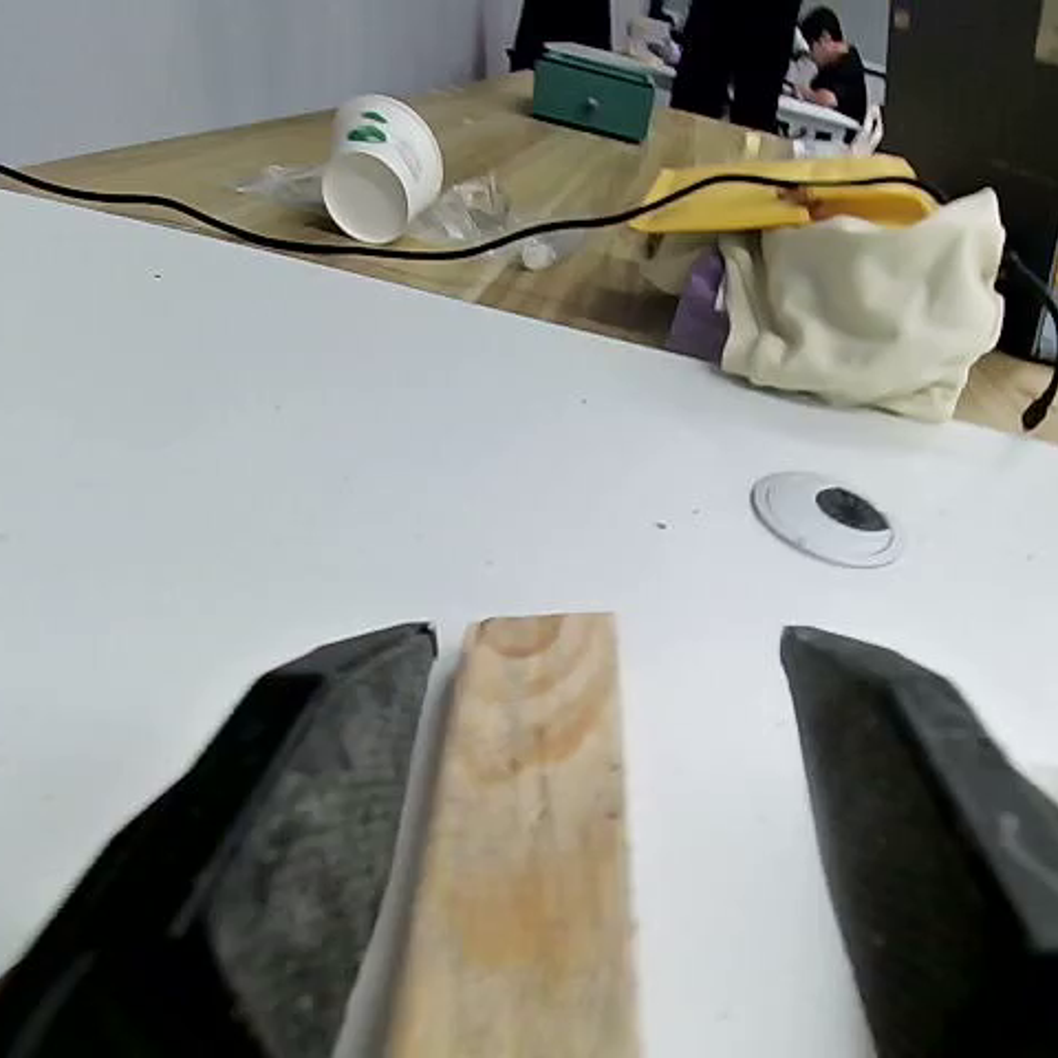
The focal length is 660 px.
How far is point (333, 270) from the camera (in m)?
0.376
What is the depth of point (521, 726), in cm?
14.4
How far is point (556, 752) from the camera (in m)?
0.139
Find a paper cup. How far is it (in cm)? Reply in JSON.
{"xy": [384, 166], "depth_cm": 39.4}
